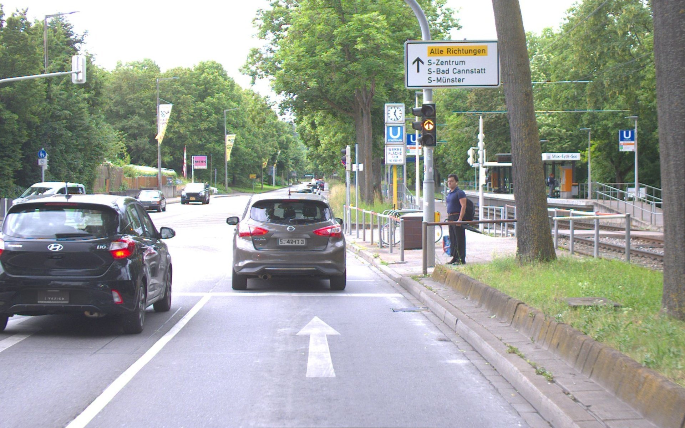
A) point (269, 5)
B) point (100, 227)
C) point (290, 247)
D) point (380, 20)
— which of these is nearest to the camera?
point (100, 227)

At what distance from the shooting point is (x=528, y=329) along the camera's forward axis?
11.9 m

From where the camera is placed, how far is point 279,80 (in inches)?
2287

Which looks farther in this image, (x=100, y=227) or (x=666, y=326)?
(x=100, y=227)

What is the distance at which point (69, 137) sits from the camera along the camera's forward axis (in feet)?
223

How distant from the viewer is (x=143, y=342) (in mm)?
12349

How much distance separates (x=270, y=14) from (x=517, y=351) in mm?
49885

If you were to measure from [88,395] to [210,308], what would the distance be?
7015 millimetres

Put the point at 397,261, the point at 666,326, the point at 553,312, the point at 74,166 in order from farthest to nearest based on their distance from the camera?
the point at 74,166
the point at 397,261
the point at 553,312
the point at 666,326

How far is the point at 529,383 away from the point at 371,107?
52.5 metres

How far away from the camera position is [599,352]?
29.7ft

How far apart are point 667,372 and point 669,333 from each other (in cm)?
202

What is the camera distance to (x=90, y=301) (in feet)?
40.1

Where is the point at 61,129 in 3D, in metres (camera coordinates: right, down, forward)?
(-14.82, -4.25, 64.98)

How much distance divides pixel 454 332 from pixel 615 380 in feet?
16.8

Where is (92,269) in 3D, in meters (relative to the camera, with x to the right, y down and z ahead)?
(-2.54, 0.61, 12.55)

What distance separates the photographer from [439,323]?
1440cm

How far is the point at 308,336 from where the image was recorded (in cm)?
1289

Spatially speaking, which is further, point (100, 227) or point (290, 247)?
point (290, 247)

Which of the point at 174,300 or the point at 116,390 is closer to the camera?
the point at 116,390

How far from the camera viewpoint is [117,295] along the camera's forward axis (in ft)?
40.3

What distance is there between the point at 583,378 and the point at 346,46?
1573 inches

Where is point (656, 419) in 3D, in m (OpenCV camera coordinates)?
(1.87, 1.23, 7.21)
